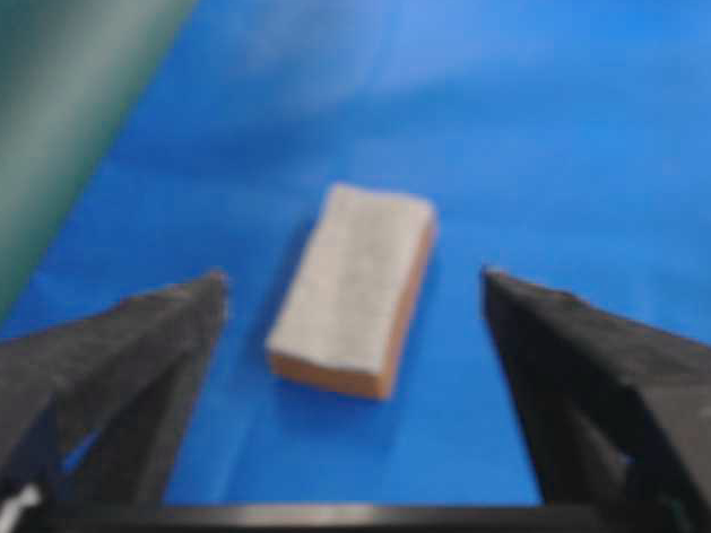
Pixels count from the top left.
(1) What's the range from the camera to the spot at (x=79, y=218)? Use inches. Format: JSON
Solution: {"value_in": 17.0}
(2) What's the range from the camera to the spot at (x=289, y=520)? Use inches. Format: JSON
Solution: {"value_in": 3.5}
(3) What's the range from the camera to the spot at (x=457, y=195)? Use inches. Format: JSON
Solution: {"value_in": 16.3}
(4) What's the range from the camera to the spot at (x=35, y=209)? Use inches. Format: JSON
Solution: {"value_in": 16.0}
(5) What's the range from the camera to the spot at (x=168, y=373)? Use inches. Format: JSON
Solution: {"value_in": 5.6}
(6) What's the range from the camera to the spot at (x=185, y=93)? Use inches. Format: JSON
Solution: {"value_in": 19.7}
